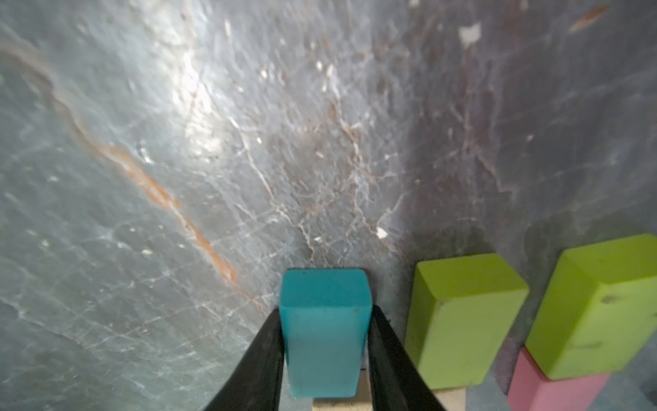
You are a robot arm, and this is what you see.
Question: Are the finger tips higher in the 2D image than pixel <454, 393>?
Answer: Yes.

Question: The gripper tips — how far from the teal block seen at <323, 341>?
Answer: Measured at the fingertips, my distance to the teal block seen at <323, 341> is 1.3 cm.

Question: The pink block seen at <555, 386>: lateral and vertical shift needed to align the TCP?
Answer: In the plane at right angles to the fingers, the tool must move to align with the pink block seen at <555, 386> by 10.5 cm to the right and 3.0 cm down.

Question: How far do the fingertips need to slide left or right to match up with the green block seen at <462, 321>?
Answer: Taken left-right from the claw, the green block seen at <462, 321> is located 4.5 cm to the right.

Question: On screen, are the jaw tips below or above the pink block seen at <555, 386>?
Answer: The jaw tips appear above the pink block seen at <555, 386> in the picture.

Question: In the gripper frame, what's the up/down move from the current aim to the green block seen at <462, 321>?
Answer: To line the gripper up with the green block seen at <462, 321> in its own frame, it must move 2.1 cm up.

